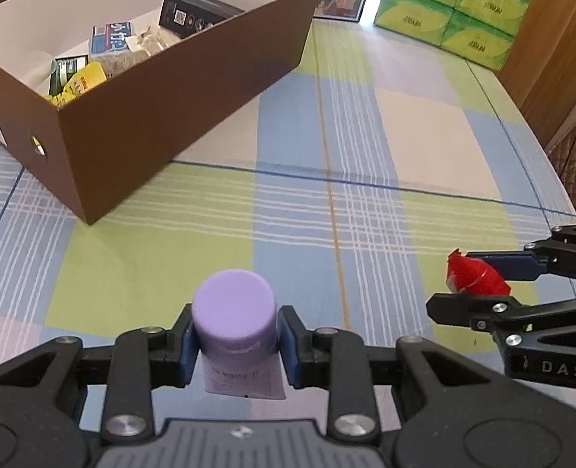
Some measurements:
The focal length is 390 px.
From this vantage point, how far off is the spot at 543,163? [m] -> I'd say 0.485 m.
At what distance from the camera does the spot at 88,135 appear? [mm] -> Maybe 214 mm.
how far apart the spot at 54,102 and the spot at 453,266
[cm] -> It comes to 36.7 cm.
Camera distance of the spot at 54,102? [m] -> Maybe 0.314 m.
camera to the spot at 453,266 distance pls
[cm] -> The depth is 20.9 cm.
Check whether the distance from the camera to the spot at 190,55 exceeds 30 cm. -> No
